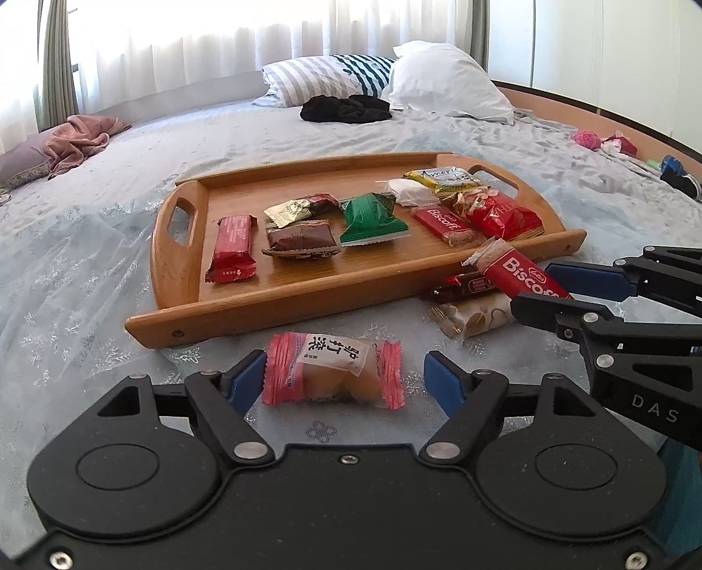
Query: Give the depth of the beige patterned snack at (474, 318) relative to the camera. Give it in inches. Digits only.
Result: 7.1
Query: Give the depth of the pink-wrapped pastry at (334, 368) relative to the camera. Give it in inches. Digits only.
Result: 5.6
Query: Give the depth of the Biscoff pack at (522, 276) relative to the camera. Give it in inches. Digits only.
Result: 6.5
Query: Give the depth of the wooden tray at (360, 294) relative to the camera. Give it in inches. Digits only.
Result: 7.8
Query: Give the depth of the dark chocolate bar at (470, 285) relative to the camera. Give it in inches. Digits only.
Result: 7.6
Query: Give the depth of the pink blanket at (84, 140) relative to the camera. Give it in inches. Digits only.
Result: 29.3
